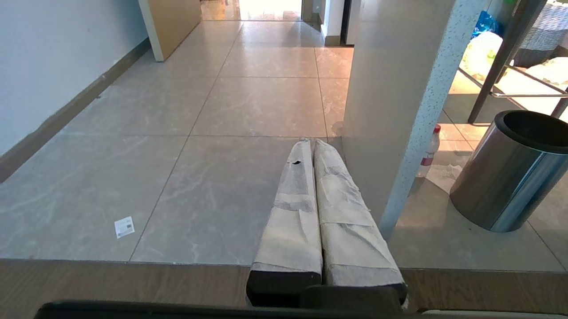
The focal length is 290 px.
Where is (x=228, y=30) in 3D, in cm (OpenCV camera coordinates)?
(-46.6, -115.2, 244.7)

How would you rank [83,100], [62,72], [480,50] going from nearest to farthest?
[62,72] < [83,100] < [480,50]

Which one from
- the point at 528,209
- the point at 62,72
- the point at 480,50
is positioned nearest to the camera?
the point at 528,209

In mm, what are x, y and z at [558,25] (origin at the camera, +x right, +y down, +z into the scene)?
(1582, -805, 1638)

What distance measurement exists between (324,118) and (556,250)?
0.945 metres

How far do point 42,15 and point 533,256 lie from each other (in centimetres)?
201.7

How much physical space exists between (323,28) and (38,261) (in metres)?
2.252

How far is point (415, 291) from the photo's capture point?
2.490ft

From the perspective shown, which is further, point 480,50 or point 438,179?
point 480,50

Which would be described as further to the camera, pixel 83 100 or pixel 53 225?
pixel 83 100

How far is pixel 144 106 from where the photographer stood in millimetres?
1477

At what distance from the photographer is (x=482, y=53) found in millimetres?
1786

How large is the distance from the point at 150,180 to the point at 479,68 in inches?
76.48

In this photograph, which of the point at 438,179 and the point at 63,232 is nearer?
the point at 63,232

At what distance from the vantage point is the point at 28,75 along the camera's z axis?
1171 millimetres

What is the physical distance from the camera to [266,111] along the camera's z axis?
144.1cm

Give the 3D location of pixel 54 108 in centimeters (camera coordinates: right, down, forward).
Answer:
(-103.7, -25.9, 130.0)

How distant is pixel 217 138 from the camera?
4.171ft

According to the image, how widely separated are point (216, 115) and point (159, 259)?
785 millimetres

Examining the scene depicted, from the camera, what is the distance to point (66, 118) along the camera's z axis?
1.353m

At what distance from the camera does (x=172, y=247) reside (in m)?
0.852

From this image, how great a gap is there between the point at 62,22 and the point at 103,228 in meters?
1.067

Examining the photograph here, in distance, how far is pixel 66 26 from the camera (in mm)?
1355
